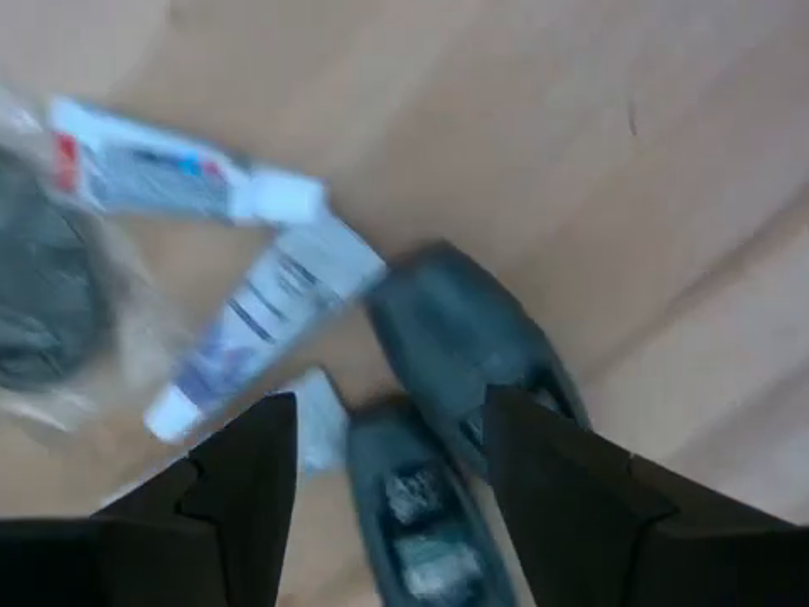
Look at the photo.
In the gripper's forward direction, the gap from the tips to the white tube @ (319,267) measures 81 millimetres.
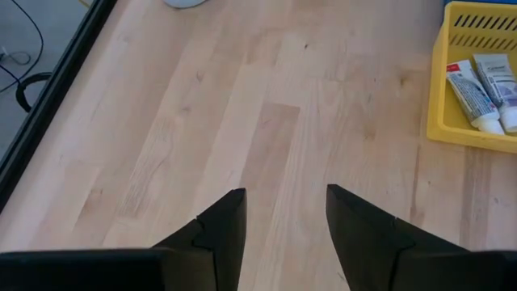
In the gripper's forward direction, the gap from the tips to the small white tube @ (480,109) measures 173 millimetres.
